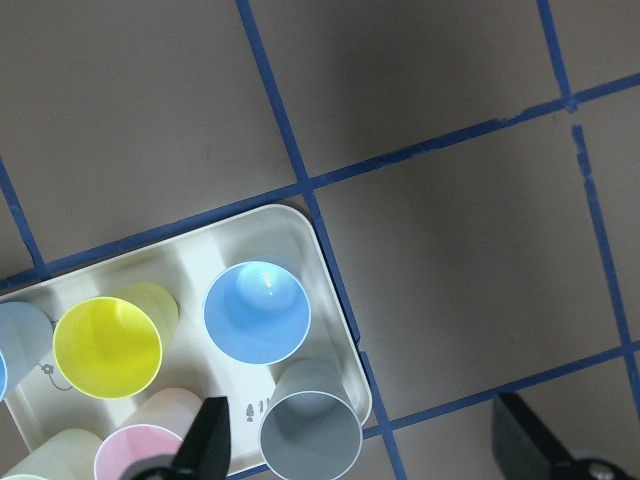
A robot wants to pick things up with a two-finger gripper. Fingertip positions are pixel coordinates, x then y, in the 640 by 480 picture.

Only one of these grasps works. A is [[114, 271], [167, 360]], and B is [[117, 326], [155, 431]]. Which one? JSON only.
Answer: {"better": "A", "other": "blocked"}

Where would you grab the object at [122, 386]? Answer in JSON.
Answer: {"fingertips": [[106, 277], [181, 351]]}

